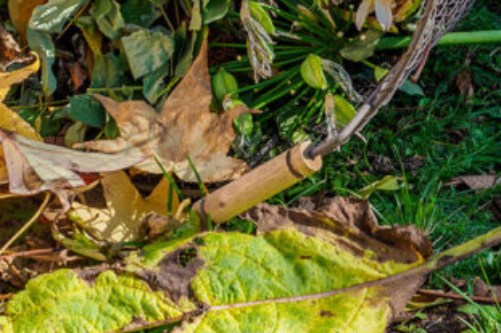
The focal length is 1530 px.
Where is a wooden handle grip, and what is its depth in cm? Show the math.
Position in the image: (256, 185)
Opposite edges: (198, 216), (321, 158)
Size in the image = sqrt((321 - 198)^2 + (216 - 158)^2) = 136 px
Physical size ≈ 7.5 cm
Depth = focal length * physical size / size in the image = 1530 * 7.5 / 136 = 84.4 cm
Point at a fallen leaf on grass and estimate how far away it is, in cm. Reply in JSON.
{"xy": [198, 317], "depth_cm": 81.0}
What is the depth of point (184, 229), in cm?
86.8
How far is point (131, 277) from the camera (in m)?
0.830
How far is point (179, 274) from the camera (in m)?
0.830
